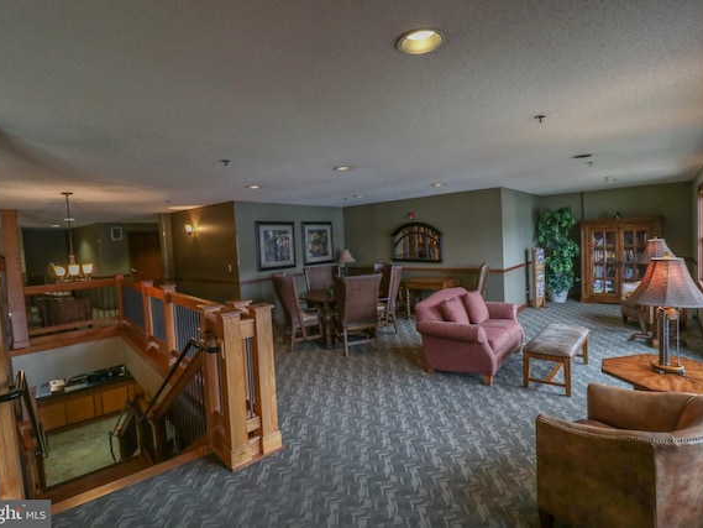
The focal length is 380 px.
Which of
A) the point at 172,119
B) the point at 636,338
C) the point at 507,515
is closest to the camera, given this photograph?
the point at 507,515

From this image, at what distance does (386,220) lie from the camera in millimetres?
8233

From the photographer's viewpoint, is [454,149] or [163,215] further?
[163,215]

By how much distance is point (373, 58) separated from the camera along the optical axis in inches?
67.0

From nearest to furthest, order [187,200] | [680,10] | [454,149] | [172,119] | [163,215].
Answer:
1. [680,10]
2. [172,119]
3. [454,149]
4. [187,200]
5. [163,215]

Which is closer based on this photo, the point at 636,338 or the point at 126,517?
the point at 126,517

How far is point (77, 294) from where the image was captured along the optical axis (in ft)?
27.7

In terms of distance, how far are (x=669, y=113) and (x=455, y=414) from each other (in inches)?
109

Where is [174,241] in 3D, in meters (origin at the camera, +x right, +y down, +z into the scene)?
(-4.02, -0.51, 8.75)

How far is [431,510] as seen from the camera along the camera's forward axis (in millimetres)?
2103

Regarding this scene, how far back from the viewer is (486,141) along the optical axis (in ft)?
10.7

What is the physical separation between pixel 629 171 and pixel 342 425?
5355 mm

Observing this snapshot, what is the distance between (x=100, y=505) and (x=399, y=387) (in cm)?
251

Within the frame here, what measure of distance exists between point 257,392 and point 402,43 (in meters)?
2.40

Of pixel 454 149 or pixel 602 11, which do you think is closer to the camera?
pixel 602 11

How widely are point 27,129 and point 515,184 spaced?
6.23m

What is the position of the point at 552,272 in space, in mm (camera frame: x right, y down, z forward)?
(4222, 180, 7829)

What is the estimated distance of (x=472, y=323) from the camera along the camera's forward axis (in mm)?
4426

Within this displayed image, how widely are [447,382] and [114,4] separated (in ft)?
12.4

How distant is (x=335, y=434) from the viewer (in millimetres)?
2987

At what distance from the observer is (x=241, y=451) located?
2.65 metres

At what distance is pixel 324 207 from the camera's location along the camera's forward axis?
8.58m

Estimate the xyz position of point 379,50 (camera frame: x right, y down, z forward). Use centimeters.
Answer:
(12, -92, 163)
